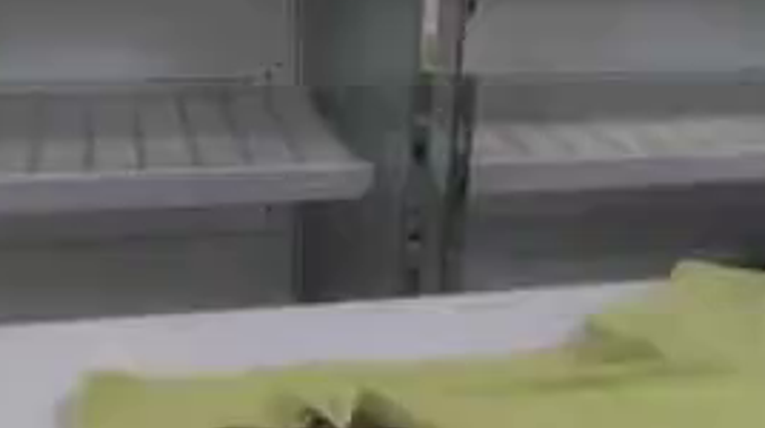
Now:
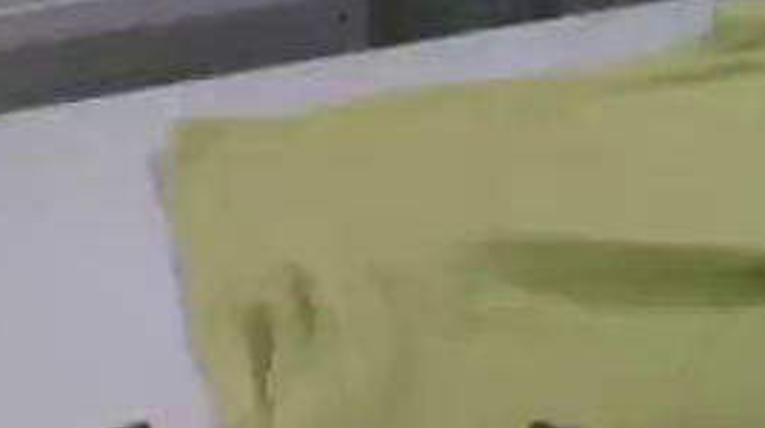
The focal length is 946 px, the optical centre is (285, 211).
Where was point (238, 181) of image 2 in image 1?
out of view
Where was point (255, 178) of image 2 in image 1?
out of view
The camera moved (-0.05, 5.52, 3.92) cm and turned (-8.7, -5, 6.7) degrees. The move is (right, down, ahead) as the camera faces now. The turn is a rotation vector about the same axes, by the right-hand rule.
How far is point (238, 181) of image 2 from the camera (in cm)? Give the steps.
Match in image 1: out of view, so can't triangulate
Depth by eye ≈ 37.5 cm
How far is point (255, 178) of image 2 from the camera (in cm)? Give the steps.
Match in image 1: out of view, so can't triangulate
Depth by eye ≈ 37.6 cm
